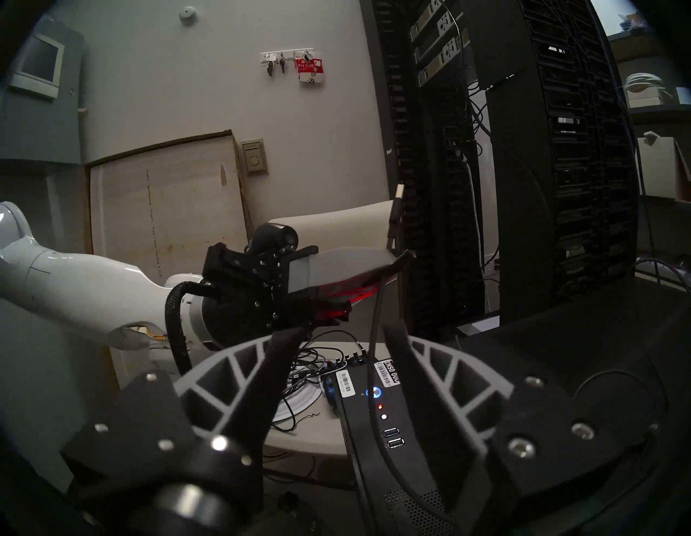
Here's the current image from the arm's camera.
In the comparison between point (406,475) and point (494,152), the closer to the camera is point (406,475).
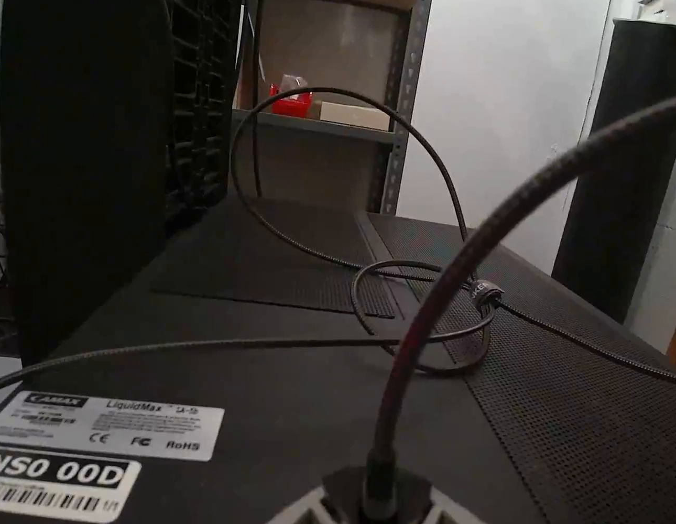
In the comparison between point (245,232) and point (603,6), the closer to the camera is point (245,232).
